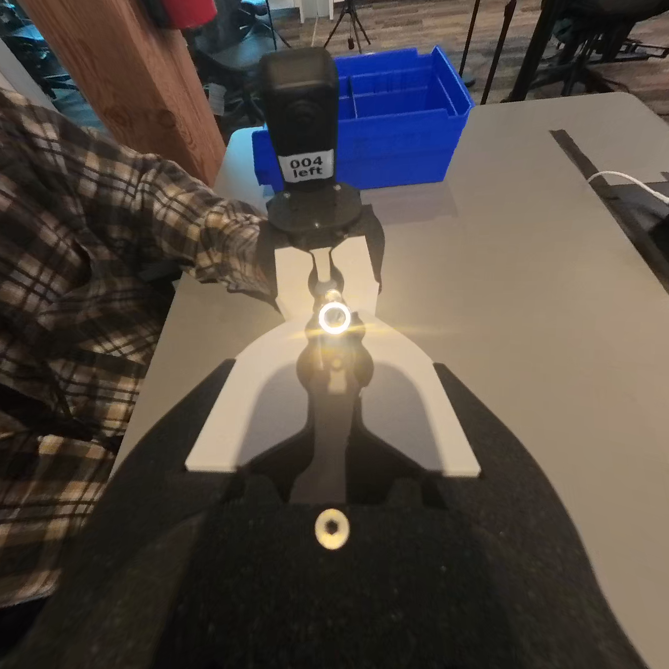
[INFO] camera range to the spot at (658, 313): 30 cm.
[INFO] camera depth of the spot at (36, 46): 248 cm.
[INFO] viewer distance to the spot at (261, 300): 36 cm.
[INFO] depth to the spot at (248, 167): 51 cm.
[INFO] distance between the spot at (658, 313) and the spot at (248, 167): 61 cm.
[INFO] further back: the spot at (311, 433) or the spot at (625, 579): The spot at (625, 579).
